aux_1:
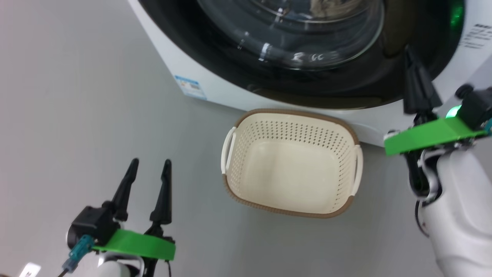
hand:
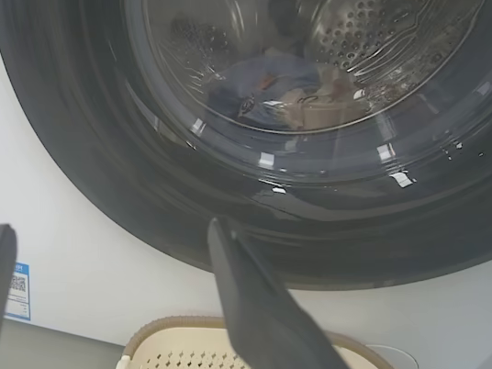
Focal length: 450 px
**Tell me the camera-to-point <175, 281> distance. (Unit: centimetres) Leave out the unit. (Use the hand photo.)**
48.0

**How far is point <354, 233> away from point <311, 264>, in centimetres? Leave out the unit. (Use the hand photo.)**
4.4

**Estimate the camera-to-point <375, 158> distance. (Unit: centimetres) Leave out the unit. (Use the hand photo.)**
41.6

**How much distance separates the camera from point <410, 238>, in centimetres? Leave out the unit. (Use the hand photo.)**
39.8

